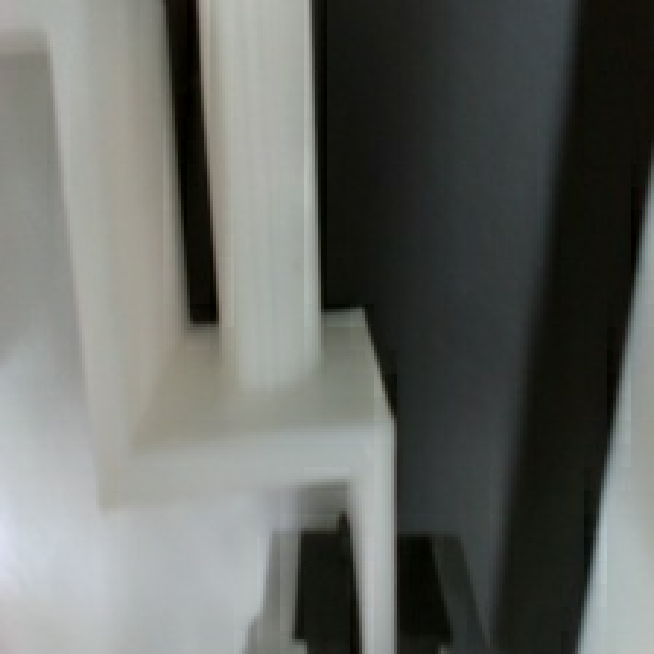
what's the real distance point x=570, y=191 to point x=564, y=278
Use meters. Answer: About 0.010 meters
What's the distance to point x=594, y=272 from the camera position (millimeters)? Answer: About 92 millimeters
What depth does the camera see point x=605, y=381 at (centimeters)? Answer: About 9.6 centimeters
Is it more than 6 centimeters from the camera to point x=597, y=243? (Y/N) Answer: Y
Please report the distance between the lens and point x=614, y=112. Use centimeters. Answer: About 8.7 centimeters
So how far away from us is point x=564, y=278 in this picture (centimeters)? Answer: About 9.2 centimeters
